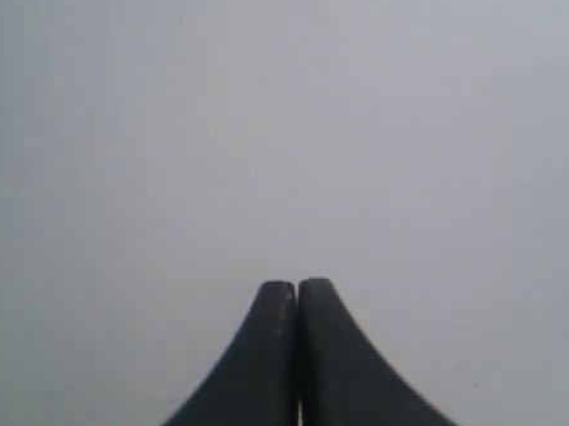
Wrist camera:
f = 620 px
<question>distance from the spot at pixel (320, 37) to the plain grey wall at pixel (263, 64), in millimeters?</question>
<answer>68 mm</answer>
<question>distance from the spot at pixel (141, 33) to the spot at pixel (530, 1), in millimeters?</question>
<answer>413 mm</answer>
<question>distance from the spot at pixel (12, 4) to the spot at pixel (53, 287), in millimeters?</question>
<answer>320 mm</answer>
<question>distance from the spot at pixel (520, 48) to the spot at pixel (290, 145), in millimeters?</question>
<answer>259 mm</answer>
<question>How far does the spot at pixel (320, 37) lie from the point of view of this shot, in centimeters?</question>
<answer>66 cm</answer>
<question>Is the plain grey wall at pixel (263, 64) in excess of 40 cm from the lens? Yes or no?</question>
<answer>yes</answer>
